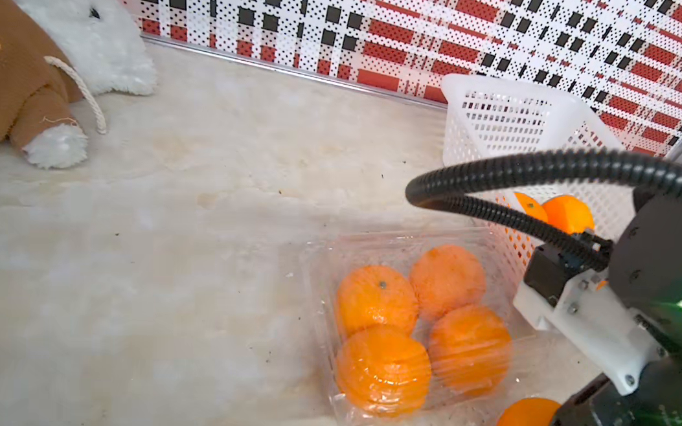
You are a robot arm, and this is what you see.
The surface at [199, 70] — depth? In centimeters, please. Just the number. 60.1
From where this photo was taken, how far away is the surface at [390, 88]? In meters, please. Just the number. 0.737
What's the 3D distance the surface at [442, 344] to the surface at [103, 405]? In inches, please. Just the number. 9.5
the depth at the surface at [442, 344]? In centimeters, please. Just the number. 35.9
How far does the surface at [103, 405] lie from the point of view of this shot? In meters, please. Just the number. 0.334
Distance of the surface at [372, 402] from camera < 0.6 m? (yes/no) Yes.
